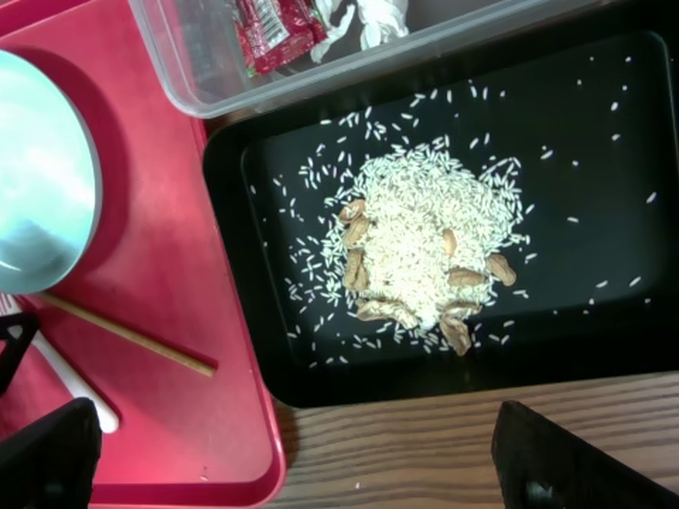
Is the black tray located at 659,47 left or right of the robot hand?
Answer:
Right, that's it.
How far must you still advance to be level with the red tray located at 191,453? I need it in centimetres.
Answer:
The red tray located at 191,453: 20.5 cm.
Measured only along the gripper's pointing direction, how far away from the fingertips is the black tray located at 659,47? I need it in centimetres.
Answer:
Roughly 19.2 cm.
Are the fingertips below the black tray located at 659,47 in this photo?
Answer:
Yes.
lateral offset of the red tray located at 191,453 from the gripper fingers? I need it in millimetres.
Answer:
88 mm left to line up with the red tray located at 191,453.
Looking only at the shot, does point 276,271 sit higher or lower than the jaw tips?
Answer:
Point 276,271 is higher in the shot.
